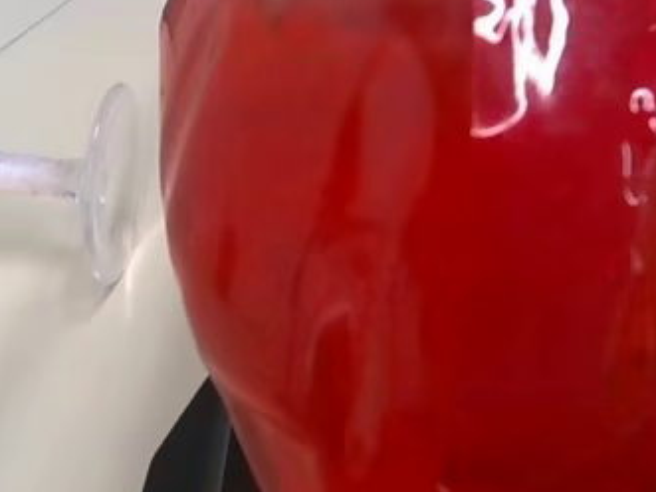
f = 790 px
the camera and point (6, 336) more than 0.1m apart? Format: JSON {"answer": true}
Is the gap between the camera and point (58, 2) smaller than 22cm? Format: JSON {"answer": false}
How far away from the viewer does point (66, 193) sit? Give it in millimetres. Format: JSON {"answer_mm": 268}
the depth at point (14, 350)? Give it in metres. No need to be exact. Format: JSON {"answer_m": 0.24}
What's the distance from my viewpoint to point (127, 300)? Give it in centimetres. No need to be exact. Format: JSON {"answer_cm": 26}
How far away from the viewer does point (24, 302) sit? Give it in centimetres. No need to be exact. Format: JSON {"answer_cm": 26}
